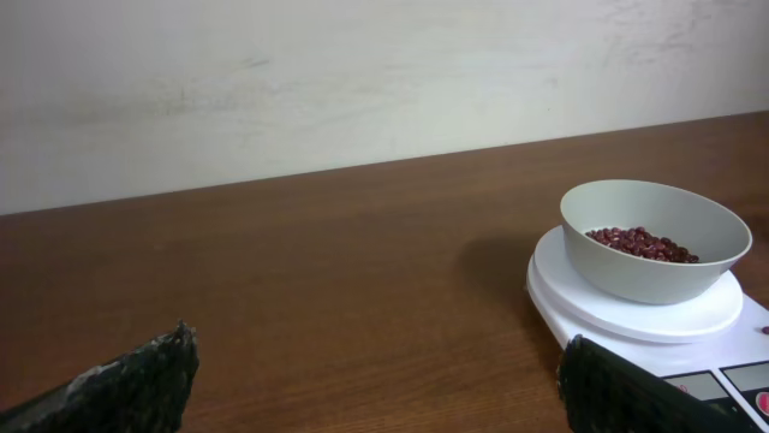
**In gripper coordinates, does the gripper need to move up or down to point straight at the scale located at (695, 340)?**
down

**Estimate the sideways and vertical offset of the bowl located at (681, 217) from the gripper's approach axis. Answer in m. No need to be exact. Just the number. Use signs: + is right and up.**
0.24, -0.06

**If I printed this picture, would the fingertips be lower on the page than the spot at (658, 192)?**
yes

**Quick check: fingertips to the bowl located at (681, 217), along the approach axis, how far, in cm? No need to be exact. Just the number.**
21

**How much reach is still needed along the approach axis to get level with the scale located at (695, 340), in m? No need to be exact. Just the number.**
0.13

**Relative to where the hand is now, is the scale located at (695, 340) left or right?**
right

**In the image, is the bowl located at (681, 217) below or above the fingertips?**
above

